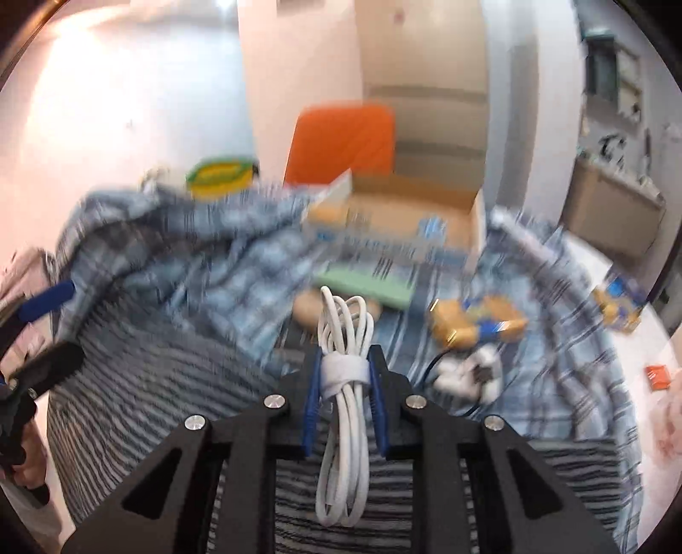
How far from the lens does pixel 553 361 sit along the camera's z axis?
0.178m

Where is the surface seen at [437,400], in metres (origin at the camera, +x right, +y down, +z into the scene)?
(0.075, 0.089, 0.180)

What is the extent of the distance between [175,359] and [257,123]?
6.224ft

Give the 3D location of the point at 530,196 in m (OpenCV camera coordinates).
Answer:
(0.912, -0.427, 0.963)

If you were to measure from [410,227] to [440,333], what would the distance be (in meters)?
0.213

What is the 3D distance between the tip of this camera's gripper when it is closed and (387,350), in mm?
109

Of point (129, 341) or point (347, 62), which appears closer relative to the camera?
point (129, 341)

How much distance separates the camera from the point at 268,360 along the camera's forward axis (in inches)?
8.12

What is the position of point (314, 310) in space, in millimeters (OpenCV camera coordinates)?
(-22, 21, 225)

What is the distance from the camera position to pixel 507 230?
0.336 meters

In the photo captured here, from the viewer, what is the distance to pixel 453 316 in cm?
21.5

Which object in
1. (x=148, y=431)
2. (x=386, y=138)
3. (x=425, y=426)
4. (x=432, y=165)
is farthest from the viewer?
(x=432, y=165)

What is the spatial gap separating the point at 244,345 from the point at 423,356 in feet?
0.515

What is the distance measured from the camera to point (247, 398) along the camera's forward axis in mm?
156

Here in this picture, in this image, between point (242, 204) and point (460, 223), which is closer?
point (460, 223)

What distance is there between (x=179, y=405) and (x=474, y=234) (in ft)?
1.276

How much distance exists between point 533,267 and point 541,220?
7.15 inches

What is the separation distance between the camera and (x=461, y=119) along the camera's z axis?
2.668 ft

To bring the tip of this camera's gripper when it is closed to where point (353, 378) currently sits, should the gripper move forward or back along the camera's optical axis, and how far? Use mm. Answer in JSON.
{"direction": "back", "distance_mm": 35}

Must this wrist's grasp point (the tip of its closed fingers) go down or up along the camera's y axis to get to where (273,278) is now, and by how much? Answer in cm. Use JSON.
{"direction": "up", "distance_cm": 4.4}

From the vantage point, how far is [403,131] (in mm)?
929

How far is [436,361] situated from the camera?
7.62 inches

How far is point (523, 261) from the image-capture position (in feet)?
0.942

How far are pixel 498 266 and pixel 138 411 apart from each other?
1.337 feet

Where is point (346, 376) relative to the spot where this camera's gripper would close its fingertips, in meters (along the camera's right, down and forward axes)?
(0.001, -0.002, -0.035)

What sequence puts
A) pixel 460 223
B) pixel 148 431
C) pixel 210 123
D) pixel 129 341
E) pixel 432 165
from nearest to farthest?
pixel 148 431 → pixel 129 341 → pixel 460 223 → pixel 432 165 → pixel 210 123

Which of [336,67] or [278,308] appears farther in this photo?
[336,67]
